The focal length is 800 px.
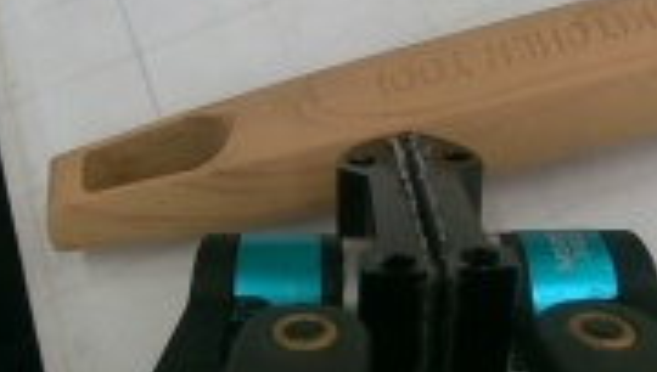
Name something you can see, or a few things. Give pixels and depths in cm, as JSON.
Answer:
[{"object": "handle", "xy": [567, 74], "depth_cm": 10.1}]

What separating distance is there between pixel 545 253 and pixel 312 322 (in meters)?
0.03

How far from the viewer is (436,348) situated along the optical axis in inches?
3.01

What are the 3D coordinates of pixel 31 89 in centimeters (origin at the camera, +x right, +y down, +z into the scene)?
(-5.2, -1.7, 13.9)

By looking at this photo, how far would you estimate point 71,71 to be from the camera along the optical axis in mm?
140

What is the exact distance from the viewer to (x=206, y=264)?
84 millimetres

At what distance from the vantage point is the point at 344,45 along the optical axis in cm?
13.4

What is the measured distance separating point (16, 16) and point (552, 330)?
4.75 inches

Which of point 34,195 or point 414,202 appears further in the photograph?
point 34,195

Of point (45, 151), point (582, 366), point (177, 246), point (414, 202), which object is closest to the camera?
point (582, 366)

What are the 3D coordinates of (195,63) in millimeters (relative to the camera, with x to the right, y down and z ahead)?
(-23, -21, 137)

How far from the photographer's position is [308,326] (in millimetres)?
70

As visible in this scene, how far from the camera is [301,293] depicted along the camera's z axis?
81mm

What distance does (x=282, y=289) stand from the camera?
0.08 m

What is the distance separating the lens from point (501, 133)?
0.317 feet

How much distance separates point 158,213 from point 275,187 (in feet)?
0.06

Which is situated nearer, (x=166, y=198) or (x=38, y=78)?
(x=166, y=198)

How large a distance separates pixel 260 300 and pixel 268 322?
0.038 feet
